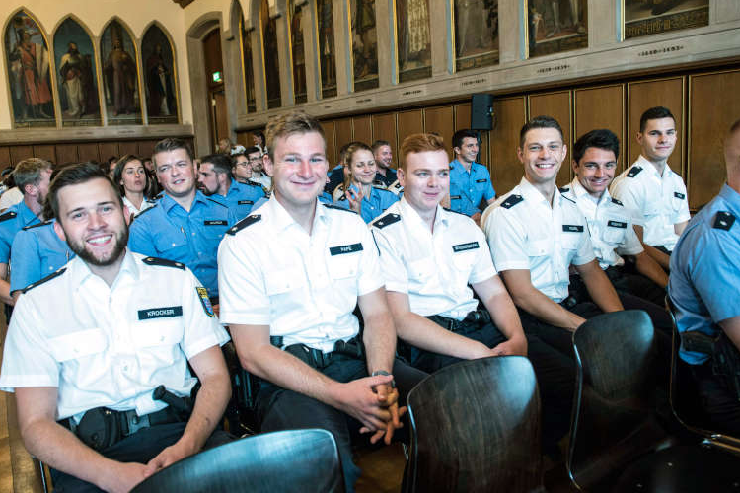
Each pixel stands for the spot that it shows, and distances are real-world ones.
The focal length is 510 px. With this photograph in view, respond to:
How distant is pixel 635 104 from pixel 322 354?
6185mm

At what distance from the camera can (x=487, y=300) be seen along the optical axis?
99.8 inches

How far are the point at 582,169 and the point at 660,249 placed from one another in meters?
0.94

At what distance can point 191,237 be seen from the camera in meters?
3.28

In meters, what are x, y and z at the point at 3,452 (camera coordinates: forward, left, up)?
(2.66, 1.94, -1.09)

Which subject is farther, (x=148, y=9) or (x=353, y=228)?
(x=148, y=9)

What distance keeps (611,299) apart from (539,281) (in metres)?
0.44

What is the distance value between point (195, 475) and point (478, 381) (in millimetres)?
765

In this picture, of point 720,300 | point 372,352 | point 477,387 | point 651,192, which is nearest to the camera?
point 477,387

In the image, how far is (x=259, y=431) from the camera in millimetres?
2009

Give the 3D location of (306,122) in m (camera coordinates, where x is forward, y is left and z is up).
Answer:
(2.09, 0.26, 0.51)

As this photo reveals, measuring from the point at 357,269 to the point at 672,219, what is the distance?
3.07 metres

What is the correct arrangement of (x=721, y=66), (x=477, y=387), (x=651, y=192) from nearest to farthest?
(x=477, y=387) → (x=651, y=192) → (x=721, y=66)

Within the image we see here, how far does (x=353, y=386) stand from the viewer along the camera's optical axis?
175 cm

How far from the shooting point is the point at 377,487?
229 centimetres

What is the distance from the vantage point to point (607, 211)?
3530 mm

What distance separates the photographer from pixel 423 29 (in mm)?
8841

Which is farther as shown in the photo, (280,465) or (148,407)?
(148,407)

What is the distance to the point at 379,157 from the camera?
6.89m

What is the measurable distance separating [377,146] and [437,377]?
5.89 meters

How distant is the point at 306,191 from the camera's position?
205 cm

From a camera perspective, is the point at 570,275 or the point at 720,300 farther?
the point at 570,275

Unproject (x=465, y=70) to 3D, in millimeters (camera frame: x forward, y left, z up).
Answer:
(8370, -1576, 2918)
